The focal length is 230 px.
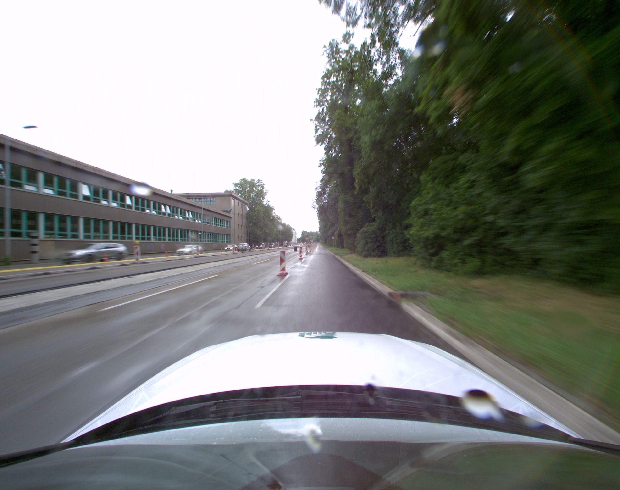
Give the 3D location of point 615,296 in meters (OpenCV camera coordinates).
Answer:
(5.33, 0.92, 4.11)

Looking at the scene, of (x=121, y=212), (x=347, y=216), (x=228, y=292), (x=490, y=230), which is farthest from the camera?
(x=121, y=212)

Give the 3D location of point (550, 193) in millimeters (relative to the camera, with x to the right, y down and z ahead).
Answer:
(5982, -1262, 5883)

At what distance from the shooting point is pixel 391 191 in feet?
55.0

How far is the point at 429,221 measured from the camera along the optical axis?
1024 cm

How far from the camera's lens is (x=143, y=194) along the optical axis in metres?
34.9

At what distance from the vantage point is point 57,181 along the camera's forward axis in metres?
23.6

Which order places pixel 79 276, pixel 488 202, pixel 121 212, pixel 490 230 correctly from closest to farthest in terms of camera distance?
pixel 490 230
pixel 488 202
pixel 79 276
pixel 121 212

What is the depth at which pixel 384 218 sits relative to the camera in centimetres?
1879

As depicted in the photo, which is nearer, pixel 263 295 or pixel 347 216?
pixel 263 295

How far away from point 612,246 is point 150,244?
1756 inches

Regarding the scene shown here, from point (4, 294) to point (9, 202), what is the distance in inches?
886

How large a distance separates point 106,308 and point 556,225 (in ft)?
34.8

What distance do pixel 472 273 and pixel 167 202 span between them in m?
45.7

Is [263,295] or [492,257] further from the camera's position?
[492,257]

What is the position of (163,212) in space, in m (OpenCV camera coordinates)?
(-25.83, -5.24, 39.72)

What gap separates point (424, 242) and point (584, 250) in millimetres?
6359

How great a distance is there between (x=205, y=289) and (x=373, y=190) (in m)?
14.8

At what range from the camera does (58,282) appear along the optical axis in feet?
26.4

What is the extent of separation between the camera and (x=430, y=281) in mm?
7036

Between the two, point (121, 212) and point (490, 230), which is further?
point (121, 212)

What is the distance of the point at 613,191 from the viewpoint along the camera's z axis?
13.3ft

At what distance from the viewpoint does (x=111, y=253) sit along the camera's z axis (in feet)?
63.8
